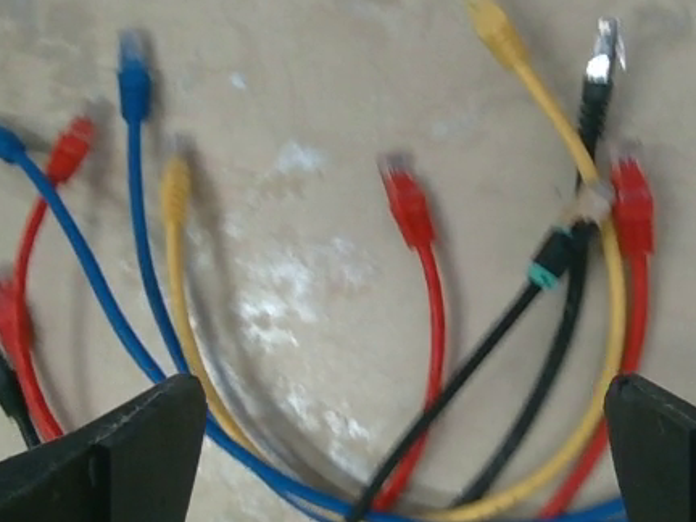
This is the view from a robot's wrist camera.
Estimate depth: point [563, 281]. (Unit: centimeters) About 27 cm
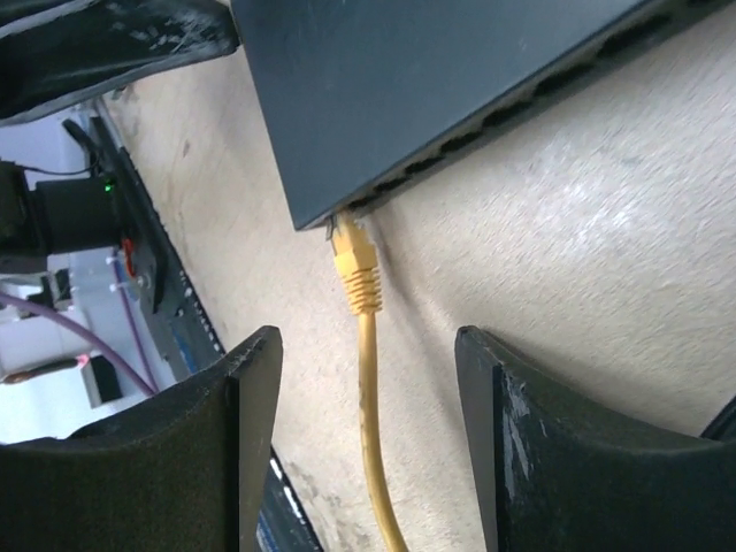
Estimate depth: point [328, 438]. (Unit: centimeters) About 24 cm
